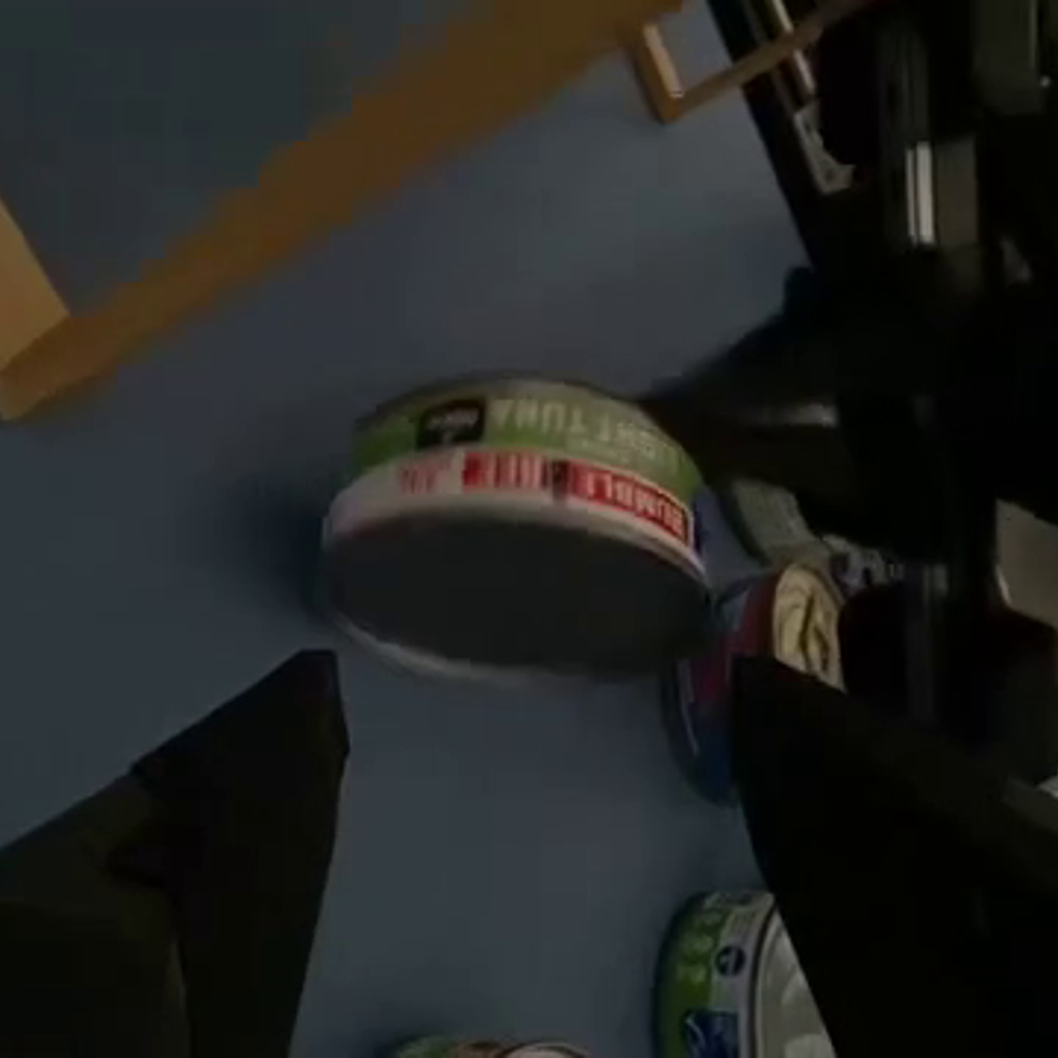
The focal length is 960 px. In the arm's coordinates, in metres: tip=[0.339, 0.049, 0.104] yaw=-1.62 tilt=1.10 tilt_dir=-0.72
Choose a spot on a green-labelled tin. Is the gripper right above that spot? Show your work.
Green-labelled tin: pixel (548, 415)
Going straight down, the gripper lands at: (48, 798)
Offset right in the image ≈ 0.049 m
Offset up in the image ≈ 0.071 m
Image right, in the arm's axes = (cos(yaw), sin(yaw)) = (cos(-1.62), sin(-1.62)) = (-0.049, -0.999)
Image up, in the arm's axes = (-sin(yaw), cos(yaw)) = (0.999, -0.049)
Move = offset right × image right + offset up × image up = 0.049 × (-0.049, -0.999) + 0.071 × (0.999, -0.049) = (0.069, -0.052) m
Goal = tip + move = (0.339, 0.049) + (0.069, -0.052) = (0.408, -0.003) m
Length of the move = √(0.069² + (-0.052)²) = 0.086 m
Lined up (within 0.02 m)? 0.086 ≥ 0.02, so no
